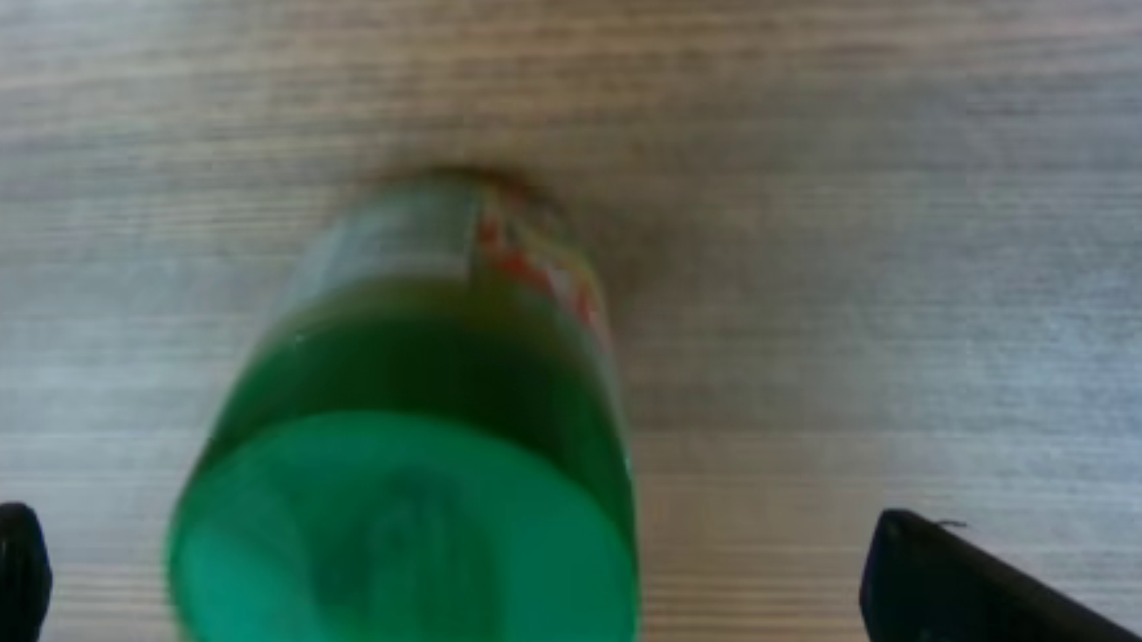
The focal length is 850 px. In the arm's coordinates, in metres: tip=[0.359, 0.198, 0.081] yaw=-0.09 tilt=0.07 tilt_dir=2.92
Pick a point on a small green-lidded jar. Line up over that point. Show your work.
Small green-lidded jar: at (402, 554)
Spot straight below the gripper: (456, 520)
Gap right in the image ≈ -0.006 m
Gap up in the image ≈ -0.006 m
Image right, in the arm's axes = (cos(yaw), sin(yaw)) = (cos(-0.09), sin(-0.09)) = (0.996, -0.090)
Image up, in the arm's axes = (-sin(yaw), cos(yaw)) = (0.090, 0.996)
Move = gap right · image right + gap up · image up = -0.006 · (0.996, -0.090) + (-0.006) · (0.090, 0.996) = (-0.007, -0.005) m
New position = tip + move = (0.359, 0.198) + (-0.007, -0.005) = (0.352, 0.193) m
Distance to move = √((-0.007)² + (-0.005)²) = 0.009 m
Lined up already (within 0.02 m)? 0.009 < 0.02, so yes
